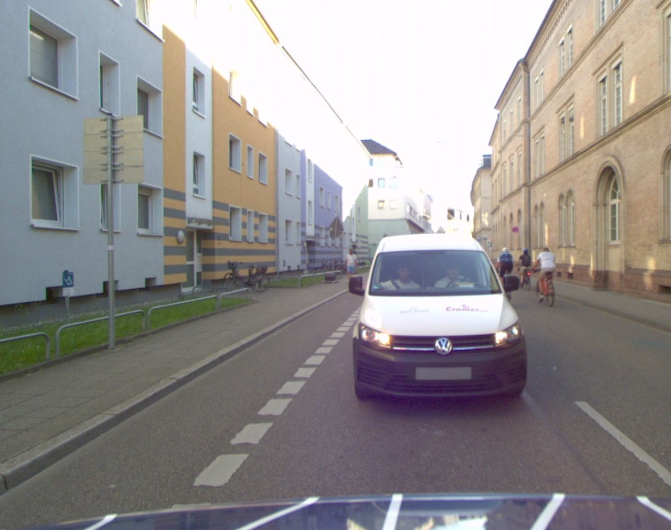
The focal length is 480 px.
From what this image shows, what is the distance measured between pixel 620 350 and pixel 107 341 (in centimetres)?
826

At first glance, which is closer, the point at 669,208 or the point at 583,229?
the point at 669,208

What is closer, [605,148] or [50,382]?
[50,382]

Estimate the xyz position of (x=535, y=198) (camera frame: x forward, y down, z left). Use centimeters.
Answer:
(2838, -416, -1268)

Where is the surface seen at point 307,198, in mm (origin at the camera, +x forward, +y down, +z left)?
(29659, -4102, 1484)

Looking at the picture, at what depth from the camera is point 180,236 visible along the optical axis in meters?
15.1

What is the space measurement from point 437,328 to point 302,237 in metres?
24.5

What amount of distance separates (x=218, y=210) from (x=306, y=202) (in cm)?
1218

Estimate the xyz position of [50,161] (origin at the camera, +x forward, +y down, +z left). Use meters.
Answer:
(10.25, -2.05, 5.50)

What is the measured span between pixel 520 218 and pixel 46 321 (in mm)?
28969

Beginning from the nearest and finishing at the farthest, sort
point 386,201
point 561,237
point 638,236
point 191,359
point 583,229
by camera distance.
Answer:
point 191,359 → point 638,236 → point 583,229 → point 561,237 → point 386,201

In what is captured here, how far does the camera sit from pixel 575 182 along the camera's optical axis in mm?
20674

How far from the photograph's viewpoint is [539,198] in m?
27.5

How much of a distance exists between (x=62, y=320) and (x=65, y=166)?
3201 mm

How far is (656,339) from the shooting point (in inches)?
347

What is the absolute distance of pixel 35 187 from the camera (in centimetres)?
1101

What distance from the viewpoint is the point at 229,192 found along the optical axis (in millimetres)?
18804

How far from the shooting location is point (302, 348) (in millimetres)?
8570

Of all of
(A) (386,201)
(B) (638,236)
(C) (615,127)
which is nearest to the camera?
(B) (638,236)

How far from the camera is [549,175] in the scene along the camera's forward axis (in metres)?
24.9

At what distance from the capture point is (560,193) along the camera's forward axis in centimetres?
2306

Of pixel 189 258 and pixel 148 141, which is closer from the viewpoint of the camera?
pixel 148 141

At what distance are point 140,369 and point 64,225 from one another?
537 cm
